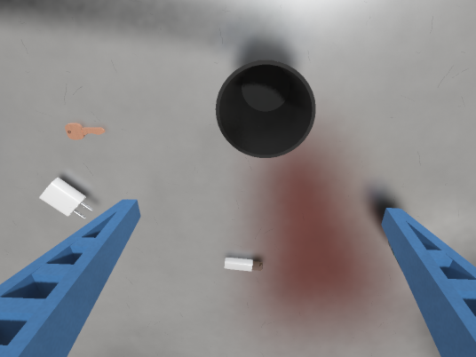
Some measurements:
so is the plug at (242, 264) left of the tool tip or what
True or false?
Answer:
True.
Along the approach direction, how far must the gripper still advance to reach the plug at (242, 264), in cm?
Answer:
23.0
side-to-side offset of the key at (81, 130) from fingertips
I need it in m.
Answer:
0.213 left
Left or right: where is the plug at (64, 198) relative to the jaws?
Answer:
left
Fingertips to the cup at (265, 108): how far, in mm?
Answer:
243
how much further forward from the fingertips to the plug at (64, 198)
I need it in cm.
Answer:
22.4
